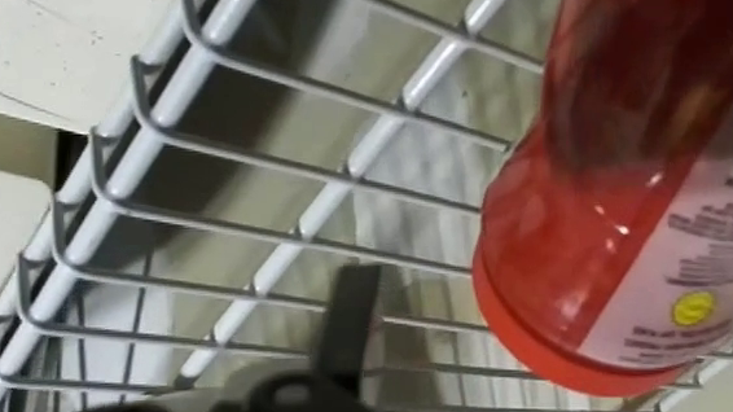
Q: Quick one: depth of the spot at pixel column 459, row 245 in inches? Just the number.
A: 11.4
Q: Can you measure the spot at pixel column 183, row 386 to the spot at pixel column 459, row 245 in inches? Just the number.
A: 3.8
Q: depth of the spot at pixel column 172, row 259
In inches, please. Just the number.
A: 10.2
